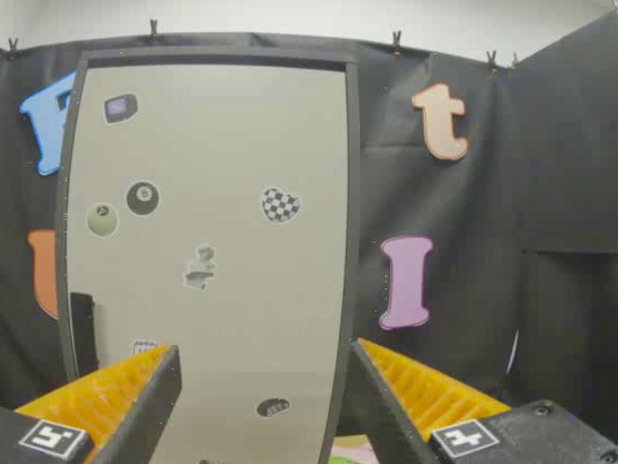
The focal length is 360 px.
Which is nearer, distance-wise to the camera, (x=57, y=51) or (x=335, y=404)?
(x=335, y=404)

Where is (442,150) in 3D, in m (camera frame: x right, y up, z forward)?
(0.472, 0.313, 1.179)

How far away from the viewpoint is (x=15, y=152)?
93.2 cm

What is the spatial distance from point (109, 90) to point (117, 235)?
0.24m

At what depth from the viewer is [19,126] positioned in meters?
0.93

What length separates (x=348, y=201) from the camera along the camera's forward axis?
1.529 ft

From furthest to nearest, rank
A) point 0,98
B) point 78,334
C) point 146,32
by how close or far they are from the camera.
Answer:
point 146,32 → point 0,98 → point 78,334

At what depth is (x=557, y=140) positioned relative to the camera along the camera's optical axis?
933 mm

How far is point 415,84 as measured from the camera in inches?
46.85

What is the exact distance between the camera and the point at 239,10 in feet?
3.87

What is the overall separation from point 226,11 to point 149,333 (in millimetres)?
1381

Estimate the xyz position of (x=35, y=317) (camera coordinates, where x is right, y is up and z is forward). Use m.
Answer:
(-0.875, -0.339, 0.913)

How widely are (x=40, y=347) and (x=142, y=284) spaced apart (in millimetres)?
894

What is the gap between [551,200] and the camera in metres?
0.98

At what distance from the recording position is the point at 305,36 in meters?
1.14

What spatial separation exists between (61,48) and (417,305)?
168.7 cm

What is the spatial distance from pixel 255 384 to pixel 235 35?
1.24m

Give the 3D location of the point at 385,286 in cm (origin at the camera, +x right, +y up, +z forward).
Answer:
(26.0, -21.0, 120.1)

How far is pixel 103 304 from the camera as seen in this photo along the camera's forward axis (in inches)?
16.60

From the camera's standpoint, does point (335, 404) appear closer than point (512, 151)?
Yes

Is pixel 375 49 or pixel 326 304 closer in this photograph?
pixel 326 304

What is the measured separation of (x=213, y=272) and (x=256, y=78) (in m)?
0.30

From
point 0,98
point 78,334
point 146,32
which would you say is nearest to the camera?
point 78,334
